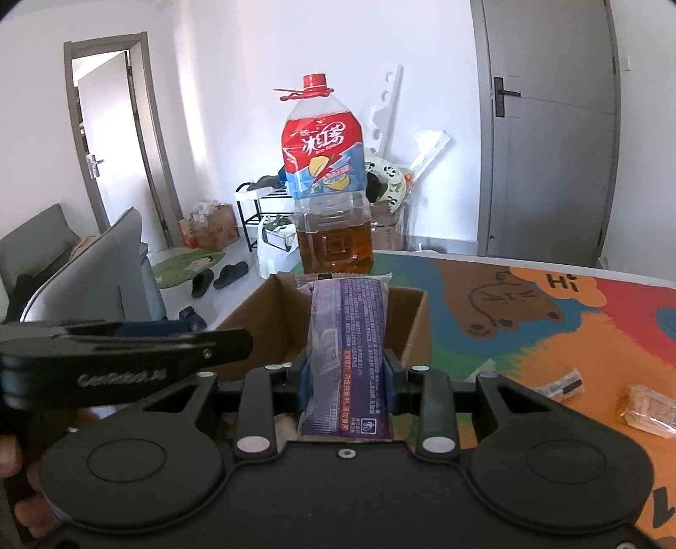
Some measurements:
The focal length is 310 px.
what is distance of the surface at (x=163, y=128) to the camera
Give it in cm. Approximately 213.1 cm.
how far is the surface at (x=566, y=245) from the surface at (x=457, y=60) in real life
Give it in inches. I'd say 51.8 in.
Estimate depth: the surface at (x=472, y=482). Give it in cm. Around 4.5 cm.
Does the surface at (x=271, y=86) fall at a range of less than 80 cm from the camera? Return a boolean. False
